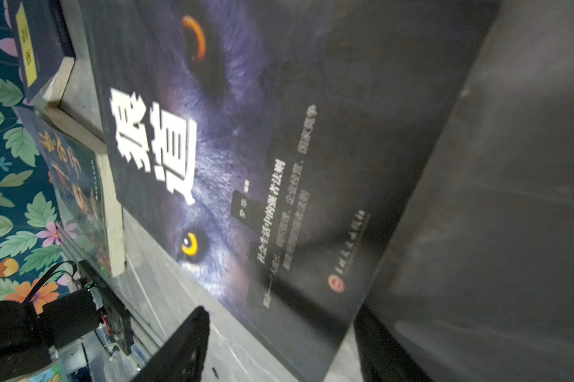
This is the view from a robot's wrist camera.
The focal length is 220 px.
Please say whether the black wolf-cover book @ <274, 110> appears left or right of the yellow label @ <22, 22> in the photo. Right
To avoid the black wolf-cover book @ <274, 110>, does the gripper need to move down or up in the image? Down
Vertically in the image, from the black wolf-cover book @ <274, 110> to the yellow label @ <22, 22>: up or down? Up
Moving the gripper 10 mm ahead, are its fingertips left short of the black wolf-cover book @ <274, 110>? (Y/N) Y
